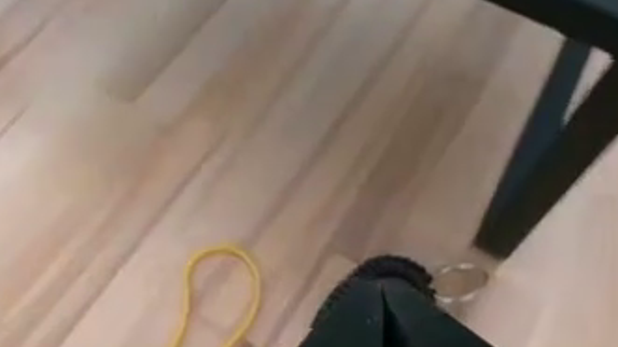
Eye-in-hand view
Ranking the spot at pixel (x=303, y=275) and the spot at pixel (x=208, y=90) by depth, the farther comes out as the spot at pixel (x=208, y=90).
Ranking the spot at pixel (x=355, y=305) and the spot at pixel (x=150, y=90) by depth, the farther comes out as the spot at pixel (x=150, y=90).
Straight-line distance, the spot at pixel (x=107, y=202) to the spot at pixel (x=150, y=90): 63 mm.
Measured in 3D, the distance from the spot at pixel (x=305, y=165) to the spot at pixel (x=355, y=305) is 189 mm.
